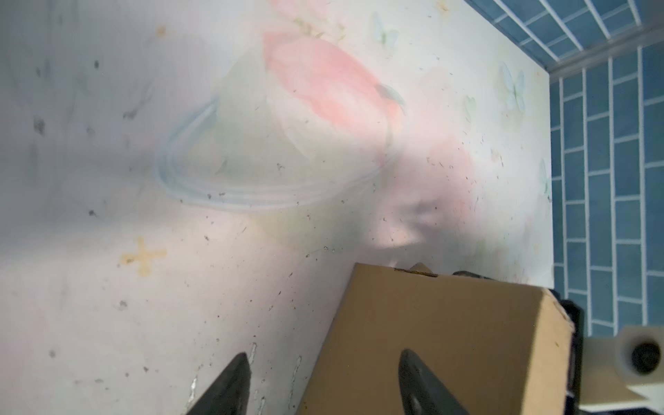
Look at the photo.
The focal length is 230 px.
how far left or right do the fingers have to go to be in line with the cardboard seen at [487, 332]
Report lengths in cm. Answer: right by 9.0 centimeters
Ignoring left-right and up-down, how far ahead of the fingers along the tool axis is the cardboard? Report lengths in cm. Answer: roughly 2.6 centimeters
